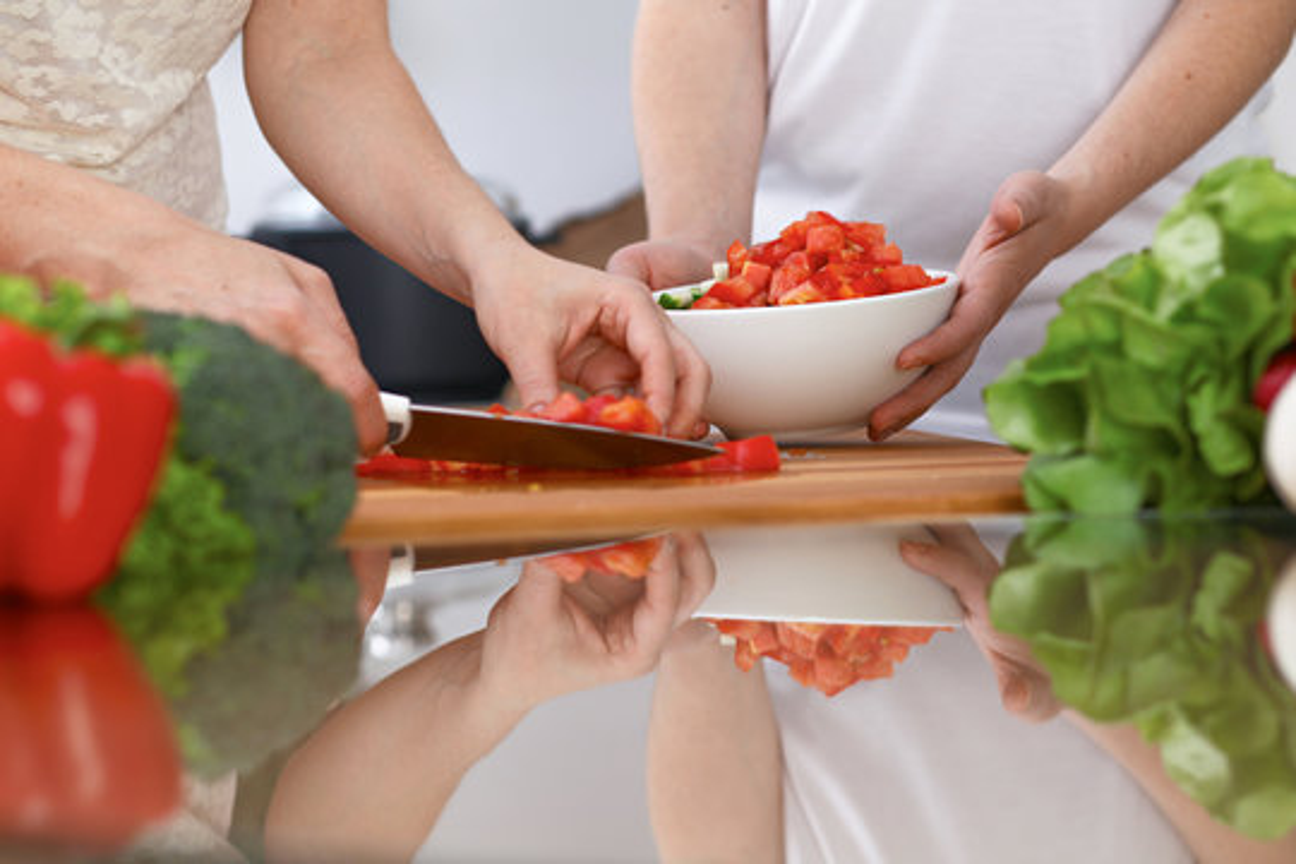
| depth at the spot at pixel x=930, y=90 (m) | 1.75 |
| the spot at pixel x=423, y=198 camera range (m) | 1.50 |
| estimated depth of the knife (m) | 1.29 |
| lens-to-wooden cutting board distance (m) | 1.20 |
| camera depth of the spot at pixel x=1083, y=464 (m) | 1.17 |
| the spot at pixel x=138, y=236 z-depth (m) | 1.24 |
